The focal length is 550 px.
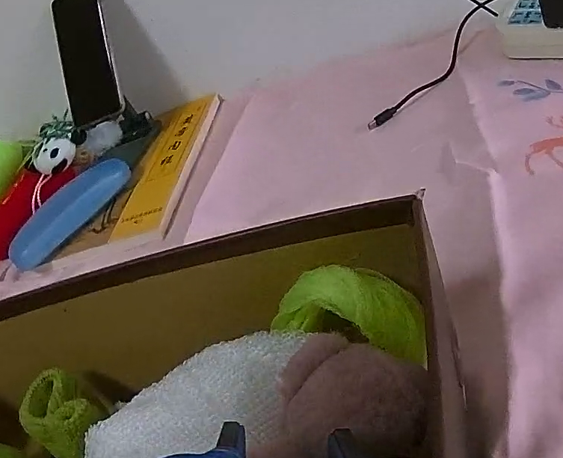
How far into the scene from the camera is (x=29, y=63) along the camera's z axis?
0.64 metres

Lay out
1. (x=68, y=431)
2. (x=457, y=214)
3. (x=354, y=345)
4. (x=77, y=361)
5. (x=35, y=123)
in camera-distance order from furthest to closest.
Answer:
(x=35, y=123), (x=457, y=214), (x=77, y=361), (x=68, y=431), (x=354, y=345)

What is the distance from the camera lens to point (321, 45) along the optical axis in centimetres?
60.1

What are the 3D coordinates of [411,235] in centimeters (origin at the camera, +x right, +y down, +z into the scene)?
(4.9, 0.2, 20.9)

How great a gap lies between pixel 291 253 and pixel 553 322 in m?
0.14

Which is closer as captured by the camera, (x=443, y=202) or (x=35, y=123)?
(x=443, y=202)

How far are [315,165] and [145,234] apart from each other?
155mm

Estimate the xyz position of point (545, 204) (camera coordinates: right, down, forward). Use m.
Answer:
(0.164, -0.019, 0.322)

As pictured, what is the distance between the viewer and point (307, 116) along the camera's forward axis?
1.757ft

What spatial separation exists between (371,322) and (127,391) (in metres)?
0.17

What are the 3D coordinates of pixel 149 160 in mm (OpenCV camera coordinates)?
(-140, -75, 586)

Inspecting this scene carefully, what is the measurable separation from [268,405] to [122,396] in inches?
5.74

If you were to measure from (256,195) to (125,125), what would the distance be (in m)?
0.28

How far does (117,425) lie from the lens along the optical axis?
0.652 feet

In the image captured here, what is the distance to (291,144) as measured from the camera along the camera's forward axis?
1.651 ft

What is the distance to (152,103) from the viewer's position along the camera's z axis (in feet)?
2.20

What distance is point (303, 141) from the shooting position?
0.50 metres

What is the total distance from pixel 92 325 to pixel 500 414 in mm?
205

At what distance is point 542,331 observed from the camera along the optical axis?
0.822 feet

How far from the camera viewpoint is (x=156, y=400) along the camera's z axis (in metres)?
0.21

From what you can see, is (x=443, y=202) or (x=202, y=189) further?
(x=202, y=189)

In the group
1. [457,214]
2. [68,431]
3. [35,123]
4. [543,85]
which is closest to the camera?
[68,431]
